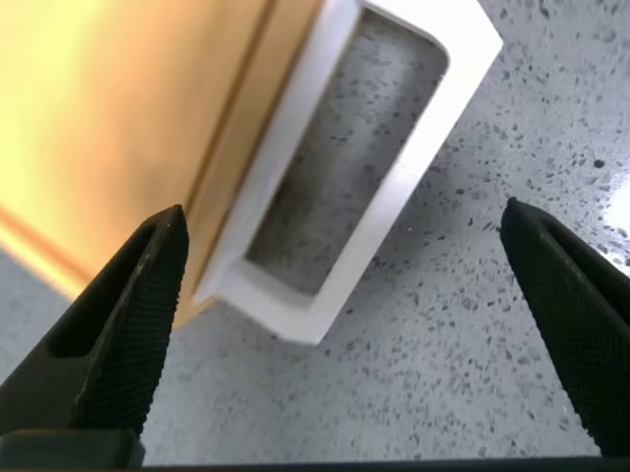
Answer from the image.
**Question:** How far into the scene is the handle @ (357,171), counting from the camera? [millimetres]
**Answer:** Approximately 202 mm.

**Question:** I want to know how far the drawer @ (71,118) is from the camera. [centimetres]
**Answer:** 16.6 cm from the camera.

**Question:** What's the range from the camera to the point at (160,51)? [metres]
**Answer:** About 0.147 m.

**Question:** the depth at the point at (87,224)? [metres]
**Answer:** Looks like 0.176 m.

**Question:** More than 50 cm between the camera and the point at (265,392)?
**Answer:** No.

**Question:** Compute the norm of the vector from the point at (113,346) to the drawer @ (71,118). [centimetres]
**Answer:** I get 12.9 cm.

